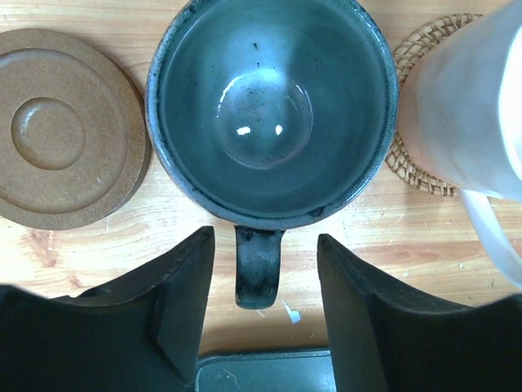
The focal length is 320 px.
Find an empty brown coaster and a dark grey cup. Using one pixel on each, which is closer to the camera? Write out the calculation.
Empty brown coaster: at (61, 131), depth ~ 18.1 cm
Dark grey cup: at (269, 107), depth ~ 12.7 cm
Depths: 12.7 < 18.1
Answer: dark grey cup
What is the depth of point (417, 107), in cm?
15.8
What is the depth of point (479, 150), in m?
0.119
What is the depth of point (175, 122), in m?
0.105
